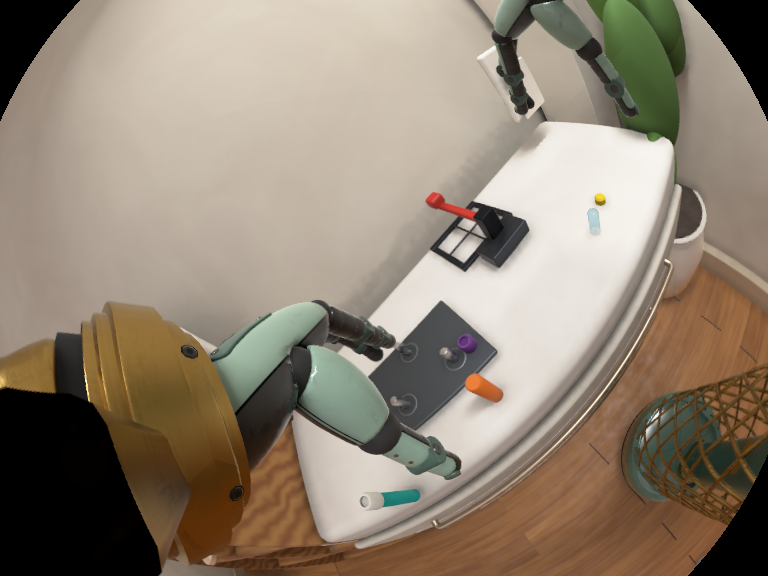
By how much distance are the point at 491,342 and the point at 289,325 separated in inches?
13.60

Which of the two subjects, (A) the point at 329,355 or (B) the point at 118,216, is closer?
(A) the point at 329,355

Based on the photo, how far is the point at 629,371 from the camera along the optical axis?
0.647m

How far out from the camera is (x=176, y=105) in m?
0.303

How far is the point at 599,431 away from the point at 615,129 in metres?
1.040

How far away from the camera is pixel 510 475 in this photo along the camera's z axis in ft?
1.502

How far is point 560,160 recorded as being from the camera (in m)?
0.420

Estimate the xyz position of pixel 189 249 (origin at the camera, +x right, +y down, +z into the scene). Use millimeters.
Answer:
(-451, -89, 459)

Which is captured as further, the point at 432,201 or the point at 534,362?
the point at 432,201

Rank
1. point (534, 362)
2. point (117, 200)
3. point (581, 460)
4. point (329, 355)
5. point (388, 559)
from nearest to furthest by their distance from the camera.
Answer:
point (329, 355) < point (534, 362) < point (117, 200) < point (581, 460) < point (388, 559)

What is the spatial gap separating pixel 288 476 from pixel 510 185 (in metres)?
0.828

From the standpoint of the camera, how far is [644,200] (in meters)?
0.244

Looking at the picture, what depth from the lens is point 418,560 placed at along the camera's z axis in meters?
0.716

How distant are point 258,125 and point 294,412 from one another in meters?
0.707

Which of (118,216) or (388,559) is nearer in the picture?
(118,216)

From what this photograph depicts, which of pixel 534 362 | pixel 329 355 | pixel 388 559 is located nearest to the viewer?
pixel 329 355

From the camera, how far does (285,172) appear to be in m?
0.480

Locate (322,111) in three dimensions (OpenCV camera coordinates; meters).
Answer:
(-0.134, -0.384, 0.444)

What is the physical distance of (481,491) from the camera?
37.3cm

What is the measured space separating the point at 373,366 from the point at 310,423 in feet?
0.758

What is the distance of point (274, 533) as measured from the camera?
0.273 meters

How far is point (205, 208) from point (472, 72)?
30.58 inches

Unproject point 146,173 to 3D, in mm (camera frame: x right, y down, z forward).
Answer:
(-524, -253, 338)
